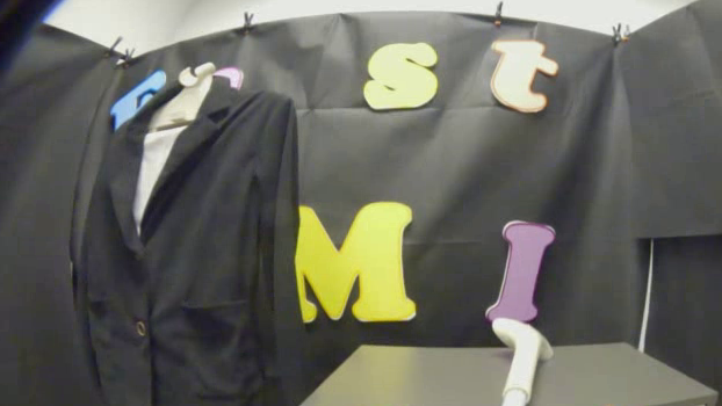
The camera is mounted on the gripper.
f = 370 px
From the viewpoint of this photo, the spot at pixel <356, 343> is 83.0 centimeters away.
The depth of the black jacket at <204, 288> is 47.1 centimeters.
The nearer to the camera, of the spot at pixel <684, 125> and the spot at pixel <598, 384>, is the spot at pixel <598, 384>.
The scene depth at the spot at pixel <618, 117> is 77.2 centimeters.
Compared with the grey cabinet at <616, 383>, the spot at pixel <359, 190> is farther from the lens by 54.3 centimeters.
From the lens, the spot at pixel <373, 37> is about 96.9 centimeters away.
The estimated distance from the spot at pixel <359, 190> to the black jacket at <204, 288> is 49.2 centimeters.
The straight-line distance between the spot at pixel <373, 37> and the grey cabinet at <616, 383> is 107.0 centimeters.
